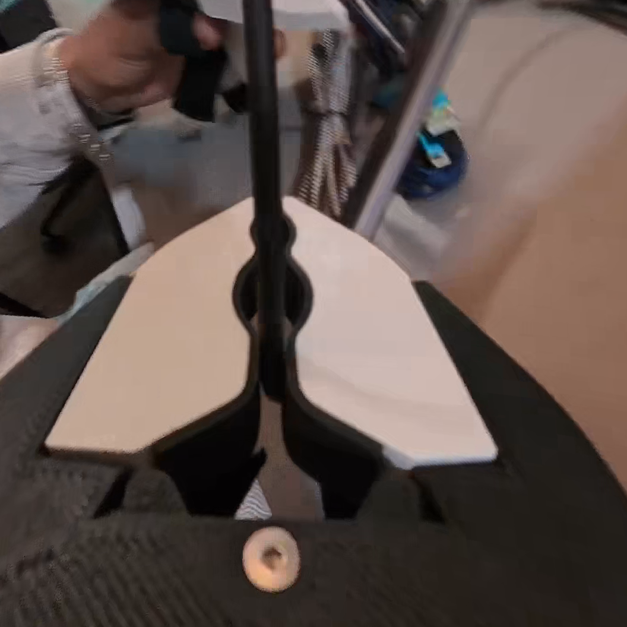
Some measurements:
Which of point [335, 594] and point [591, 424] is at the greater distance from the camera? point [591, 424]
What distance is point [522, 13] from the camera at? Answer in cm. 23.1
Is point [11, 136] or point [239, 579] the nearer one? point [239, 579]
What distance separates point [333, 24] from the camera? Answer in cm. 14.4
